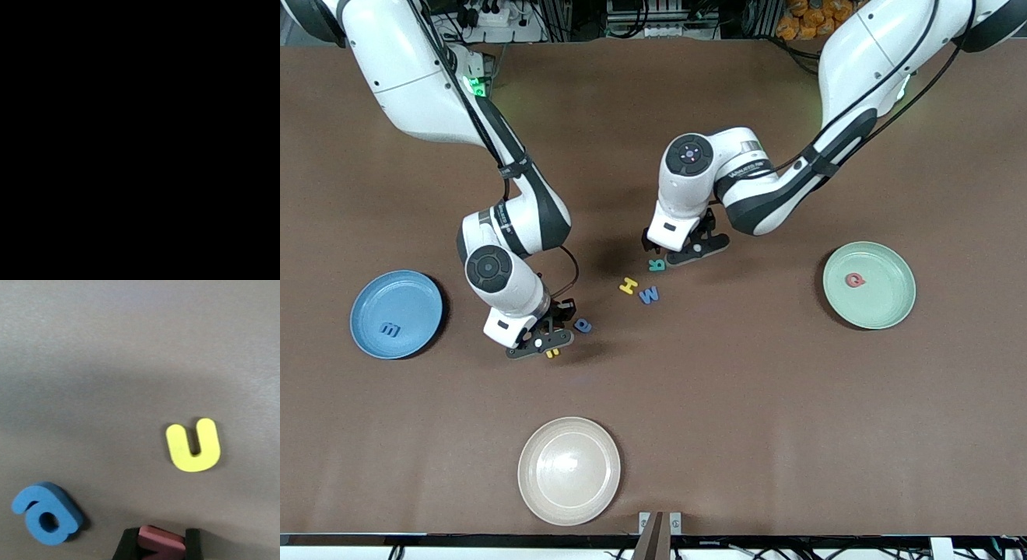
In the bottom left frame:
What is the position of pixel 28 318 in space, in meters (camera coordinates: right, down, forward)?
(-0.054, -0.050, 0.161)

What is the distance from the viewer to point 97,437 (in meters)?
0.158

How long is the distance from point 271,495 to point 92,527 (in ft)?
0.310

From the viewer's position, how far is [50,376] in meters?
0.161

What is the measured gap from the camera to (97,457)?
0.522 ft

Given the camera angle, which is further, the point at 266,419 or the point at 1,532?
the point at 1,532

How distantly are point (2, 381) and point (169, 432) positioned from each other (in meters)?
0.090

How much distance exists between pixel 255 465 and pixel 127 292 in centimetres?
10.4

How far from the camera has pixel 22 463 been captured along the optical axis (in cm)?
16.7

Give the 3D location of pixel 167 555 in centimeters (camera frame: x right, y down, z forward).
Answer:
(1.3, 6.7, 14.7)

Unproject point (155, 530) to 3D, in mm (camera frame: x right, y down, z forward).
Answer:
(8, 56, 153)

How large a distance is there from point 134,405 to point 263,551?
9.9cm

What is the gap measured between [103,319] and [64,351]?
2.5 cm

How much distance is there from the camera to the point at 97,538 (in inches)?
6.41

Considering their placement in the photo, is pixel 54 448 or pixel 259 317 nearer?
pixel 259 317

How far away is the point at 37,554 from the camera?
0.558ft

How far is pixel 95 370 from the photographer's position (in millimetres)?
156

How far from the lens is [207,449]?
141 millimetres

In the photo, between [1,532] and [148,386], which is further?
[1,532]

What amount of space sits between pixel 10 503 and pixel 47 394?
6.2 cm

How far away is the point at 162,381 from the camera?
0.150 meters
